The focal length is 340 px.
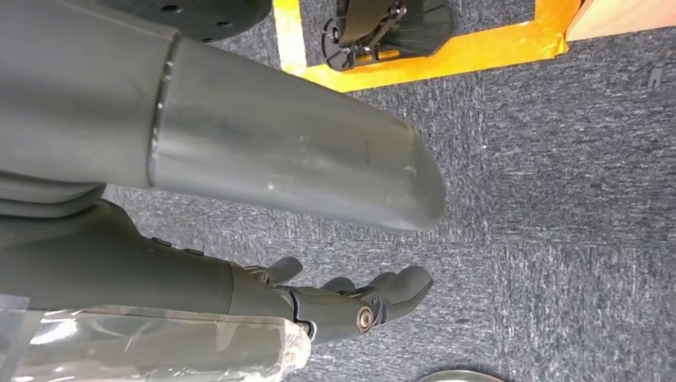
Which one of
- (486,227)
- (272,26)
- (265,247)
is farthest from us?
(265,247)

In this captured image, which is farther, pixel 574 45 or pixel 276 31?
pixel 276 31

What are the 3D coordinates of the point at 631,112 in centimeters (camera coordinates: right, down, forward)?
(43.5, -12.3, 50.1)

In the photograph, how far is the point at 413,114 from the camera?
0.64 meters

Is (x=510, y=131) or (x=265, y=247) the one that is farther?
(x=265, y=247)

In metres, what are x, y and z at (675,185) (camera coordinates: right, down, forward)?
(0.495, -0.014, 0.497)

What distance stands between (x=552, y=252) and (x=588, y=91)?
0.872 ft

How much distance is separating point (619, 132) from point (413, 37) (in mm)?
352

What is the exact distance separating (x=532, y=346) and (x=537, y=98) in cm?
44.5

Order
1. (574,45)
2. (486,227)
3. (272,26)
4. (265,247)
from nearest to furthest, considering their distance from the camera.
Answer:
1. (574,45)
2. (486,227)
3. (272,26)
4. (265,247)

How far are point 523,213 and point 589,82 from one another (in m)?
0.23

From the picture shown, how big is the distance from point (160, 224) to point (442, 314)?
83.4 cm

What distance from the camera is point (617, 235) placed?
53.8 centimetres

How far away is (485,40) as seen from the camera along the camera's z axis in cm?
56.0

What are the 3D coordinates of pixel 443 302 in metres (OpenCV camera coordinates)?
(0.214, 0.214, 0.687)

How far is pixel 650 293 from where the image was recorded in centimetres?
53.7

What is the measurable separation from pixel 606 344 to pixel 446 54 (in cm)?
56.7

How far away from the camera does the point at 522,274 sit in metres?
0.61

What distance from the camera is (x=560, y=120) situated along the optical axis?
0.54 meters

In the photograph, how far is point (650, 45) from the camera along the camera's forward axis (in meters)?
0.48

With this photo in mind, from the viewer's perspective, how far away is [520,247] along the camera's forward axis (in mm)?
603

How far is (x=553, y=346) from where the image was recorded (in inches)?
24.12

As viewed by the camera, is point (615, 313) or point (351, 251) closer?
point (615, 313)
